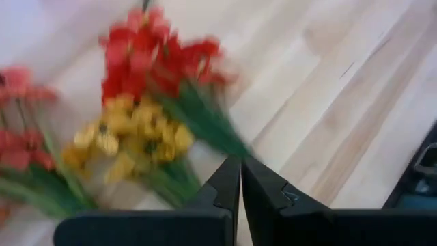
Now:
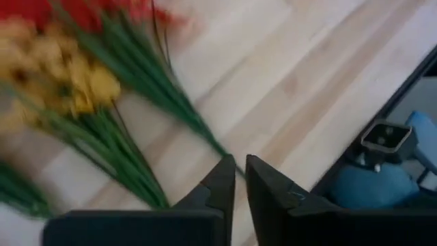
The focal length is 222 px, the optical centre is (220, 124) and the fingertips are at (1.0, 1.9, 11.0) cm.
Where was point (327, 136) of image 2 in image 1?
[377, 166]
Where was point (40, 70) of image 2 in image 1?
[137, 131]
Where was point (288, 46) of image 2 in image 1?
[323, 87]
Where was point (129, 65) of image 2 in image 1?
[197, 119]
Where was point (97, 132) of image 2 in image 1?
[175, 176]
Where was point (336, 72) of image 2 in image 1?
[372, 104]
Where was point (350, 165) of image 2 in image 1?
[410, 195]
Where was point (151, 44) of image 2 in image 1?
[211, 101]
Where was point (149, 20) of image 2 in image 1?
[209, 83]
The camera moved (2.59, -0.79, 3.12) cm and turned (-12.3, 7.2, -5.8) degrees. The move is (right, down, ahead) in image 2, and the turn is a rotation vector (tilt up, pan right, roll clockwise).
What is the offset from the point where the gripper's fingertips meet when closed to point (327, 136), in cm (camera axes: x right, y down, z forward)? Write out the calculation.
Match in image 1: (377, 166)
Lens distortion: small
Corrected for the turn = (377, 166) rotated by (12.3, -7.2, 5.8) degrees = (333, 129)
Disparity in y = 129 − 136 = -7 px, too small to triangulate
Depth ≈ 28.3 cm
Right of the camera = (x − centre x) × depth ÷ focal length = (327 − 220) × 28.3 ÷ 222 = 13.6 cm
Down from the camera = (y − centre y) × depth ÷ focal length = (136 − 124) × 28.3 ÷ 222 = 1.5 cm
From the fingertips = (right, down, depth) − fingertips = (13.6, 1.5, 28.3) − (1.0, 1.9, 11.0) = (12.6, -0.4, 17.3) cm
Would the fingertips close on that exact spot? no
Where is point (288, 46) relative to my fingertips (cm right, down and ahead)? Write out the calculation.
Match in image 1: (323, 87)
Lens distortion: small
Corrected for the turn = (323, 87) rotated by (12.3, -7.2, 5.8) degrees = (301, 48)
Disparity in x = 301 − 288 = 13 px
Pixels from centre = 301 − 220 = 81 px
Depth = (focal length × move right − pixels from centre × move ahead) ÷ disparity = (222 × 2.59 − 81 × 3.12) ÷ 13 = (574.98 − 252.72) ÷ 13 = 322.26 ÷ 13 = 24.8 cm
Right of the camera = (x − centre x) × depth ÷ focal length = (288 − 220) × 24.8 ÷ 222 = 7.6 cm
Down from the camera = (y − centre y) × depth ÷ focal length = (46 − 124) × 24.8 ÷ 222 = -8.7 cm
From the fingertips = (right, down, depth) − fingertips = (7.6, -8.7, 24.8) − (1.0, 1.9, 11.0) = (6.6, -10.6, 13.8) cm
Would the fingertips close on that exact spot? no
